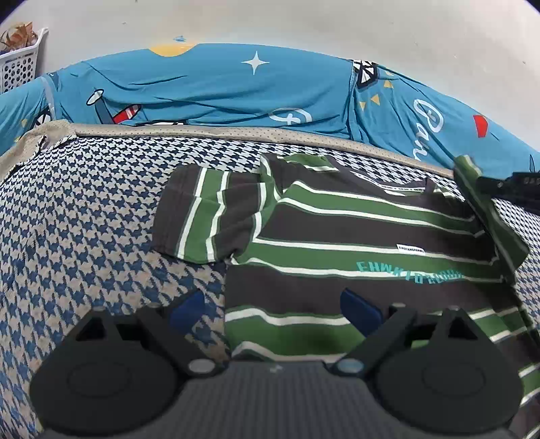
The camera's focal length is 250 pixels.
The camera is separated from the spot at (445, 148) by 43.7 centimetres.
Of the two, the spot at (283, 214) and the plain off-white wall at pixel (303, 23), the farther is the plain off-white wall at pixel (303, 23).
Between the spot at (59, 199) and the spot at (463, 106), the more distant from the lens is the spot at (463, 106).
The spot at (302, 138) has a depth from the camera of 42.2 centimetres.
